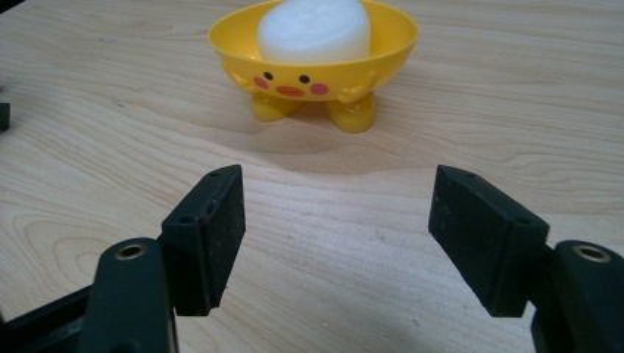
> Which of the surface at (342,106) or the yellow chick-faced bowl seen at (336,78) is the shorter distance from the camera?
The yellow chick-faced bowl seen at (336,78), by the look of it.
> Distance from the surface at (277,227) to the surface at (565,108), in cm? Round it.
19 centimetres
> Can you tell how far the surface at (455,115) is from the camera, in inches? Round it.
I'd estimate 8 inches.
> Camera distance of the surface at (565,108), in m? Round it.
Roughly 0.20 metres from the viewpoint.
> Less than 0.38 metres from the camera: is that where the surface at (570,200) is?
yes
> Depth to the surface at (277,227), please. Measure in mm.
I'd say 173 millimetres.
